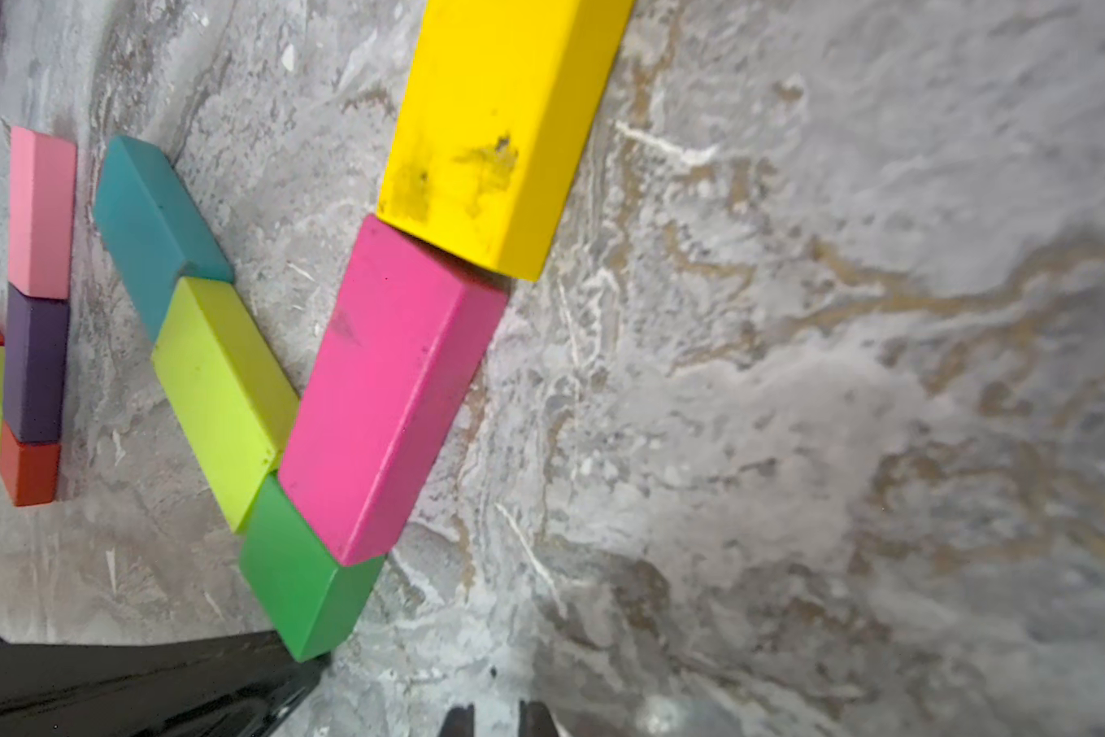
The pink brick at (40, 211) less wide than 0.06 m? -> yes
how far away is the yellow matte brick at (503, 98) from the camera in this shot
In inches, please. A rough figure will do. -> 3
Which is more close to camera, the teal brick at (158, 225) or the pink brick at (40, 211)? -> teal brick
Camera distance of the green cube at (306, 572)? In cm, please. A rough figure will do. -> 12
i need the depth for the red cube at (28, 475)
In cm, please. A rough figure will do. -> 25
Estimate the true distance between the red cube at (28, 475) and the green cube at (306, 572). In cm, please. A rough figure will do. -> 22
